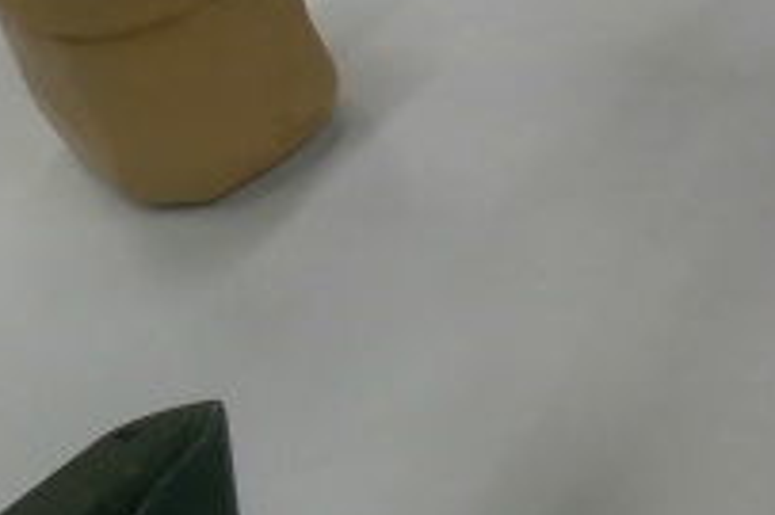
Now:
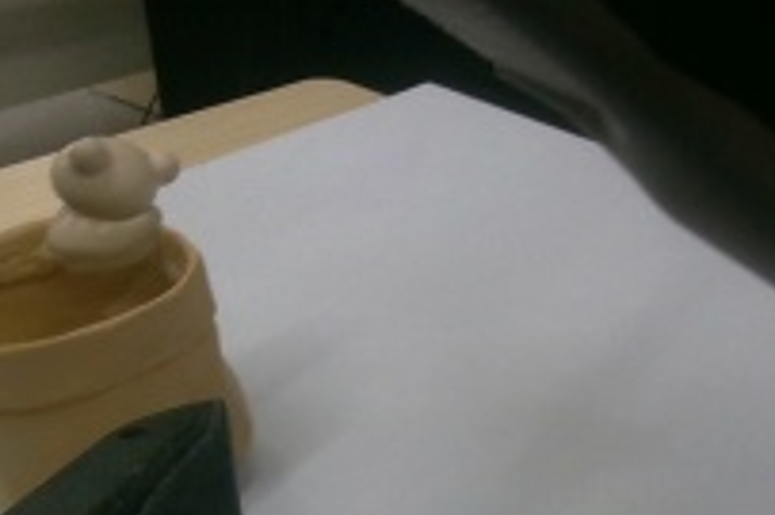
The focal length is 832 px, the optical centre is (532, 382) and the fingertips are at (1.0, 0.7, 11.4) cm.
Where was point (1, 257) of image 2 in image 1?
out of view
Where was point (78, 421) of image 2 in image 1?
[165, 53]
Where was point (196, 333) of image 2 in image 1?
out of view
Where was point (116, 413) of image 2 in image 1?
[201, 43]
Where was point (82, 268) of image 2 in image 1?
out of view
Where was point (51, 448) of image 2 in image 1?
[143, 84]
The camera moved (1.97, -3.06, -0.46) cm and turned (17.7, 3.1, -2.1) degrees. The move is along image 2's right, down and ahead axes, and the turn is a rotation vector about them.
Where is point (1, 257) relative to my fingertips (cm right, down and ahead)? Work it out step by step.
Match in image 1: out of view, so can't triangulate
Depth by eye ≈ 23.9 cm
Right of the camera = (x − centre x) × depth / focal length = (1 − 532) × 23.9 / 832 = -15.3 cm
Down from the camera = (y − centre y) × depth / focal length = (257 − 382) × 23.9 / 832 = -3.6 cm
From the fingertips = (right, down, depth) − fingertips = (-15.3, -3.6, 23.9) − (1.0, 0.7, 11.4) = (-16.3, -4.3, 12.5) cm
Between the fingers? no
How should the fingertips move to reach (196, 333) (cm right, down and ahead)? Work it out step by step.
Match in image 1: out of view, so can't triangulate
Depth by eye ≈ 23.7 cm
Right of the camera = (x − centre x) × depth / focal length = (196 − 532) × 23.7 / 832 = -9.6 cm
Down from the camera = (y − centre y) × depth / focal length = (333 − 382) × 23.7 / 832 = -1.4 cm
From the fingertips = (right, down, depth) − fingertips = (-9.6, -1.4, 23.7) − (1.0, 0.7, 11.4) = (-10.6, -2.1, 12.3) cm
Between the fingers? no
